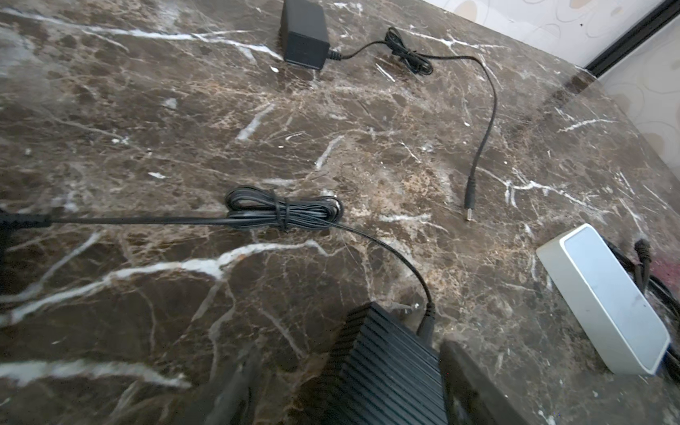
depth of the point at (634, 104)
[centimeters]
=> approximately 59 cm
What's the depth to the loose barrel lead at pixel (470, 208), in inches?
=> approximately 9 in
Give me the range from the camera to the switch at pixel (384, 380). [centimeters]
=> approximately 12 cm
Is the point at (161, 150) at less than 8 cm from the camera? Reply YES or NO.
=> NO
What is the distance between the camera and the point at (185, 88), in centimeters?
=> approximately 18 cm
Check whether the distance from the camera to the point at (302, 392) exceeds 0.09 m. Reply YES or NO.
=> YES
